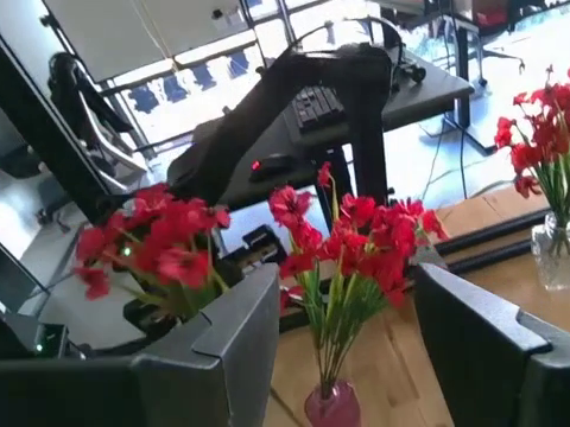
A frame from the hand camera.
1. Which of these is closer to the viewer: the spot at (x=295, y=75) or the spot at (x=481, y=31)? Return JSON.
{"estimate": "spot at (x=295, y=75)"}
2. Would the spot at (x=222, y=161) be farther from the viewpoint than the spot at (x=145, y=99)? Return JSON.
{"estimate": false}
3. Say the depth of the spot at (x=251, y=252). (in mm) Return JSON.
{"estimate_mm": 436}
